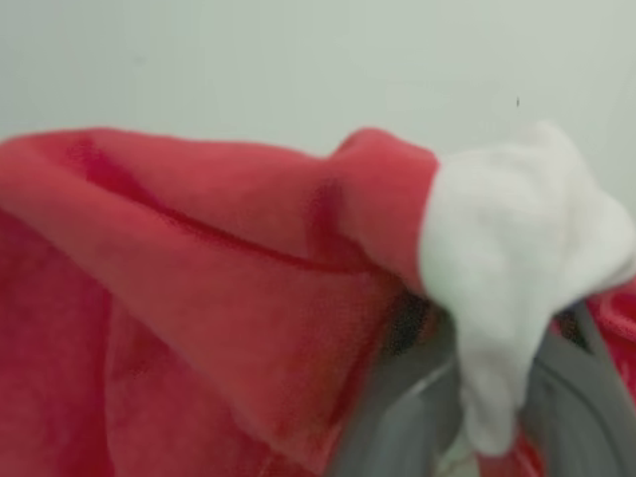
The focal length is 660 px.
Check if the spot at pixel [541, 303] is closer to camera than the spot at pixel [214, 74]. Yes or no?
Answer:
yes
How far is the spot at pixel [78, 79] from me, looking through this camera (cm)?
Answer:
about 50.4 cm
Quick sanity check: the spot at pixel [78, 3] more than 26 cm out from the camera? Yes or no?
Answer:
yes
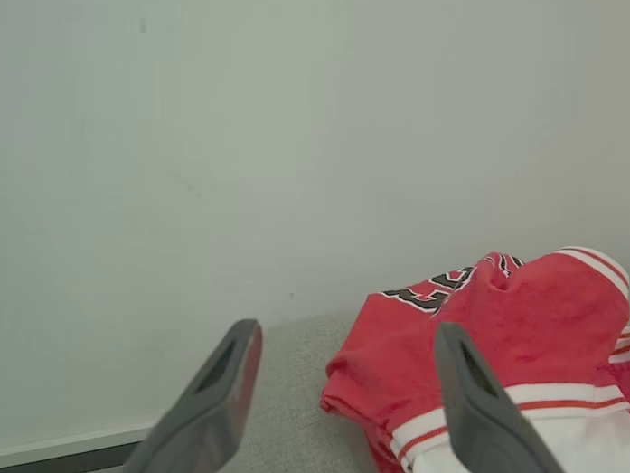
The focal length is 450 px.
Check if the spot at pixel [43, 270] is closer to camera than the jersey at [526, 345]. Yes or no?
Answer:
no
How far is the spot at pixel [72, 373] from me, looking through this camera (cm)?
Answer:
about 58.3 cm
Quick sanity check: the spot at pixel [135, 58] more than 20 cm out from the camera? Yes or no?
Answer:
yes
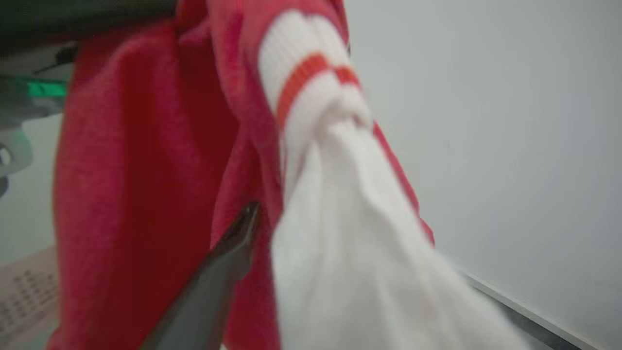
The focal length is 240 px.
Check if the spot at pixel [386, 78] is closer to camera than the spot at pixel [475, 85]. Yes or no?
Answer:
no
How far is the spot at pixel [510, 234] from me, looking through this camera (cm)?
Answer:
about 48.5 cm
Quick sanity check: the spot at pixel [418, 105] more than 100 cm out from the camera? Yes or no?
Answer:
no
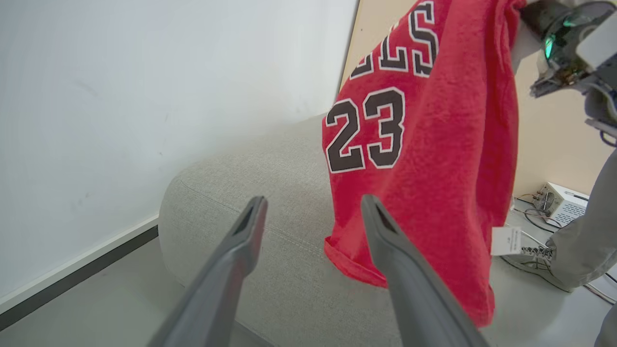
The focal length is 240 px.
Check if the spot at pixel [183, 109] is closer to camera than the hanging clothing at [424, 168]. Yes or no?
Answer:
no
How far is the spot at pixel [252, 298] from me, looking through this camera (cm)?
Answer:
about 37.1 cm
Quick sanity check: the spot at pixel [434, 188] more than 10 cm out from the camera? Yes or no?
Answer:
yes
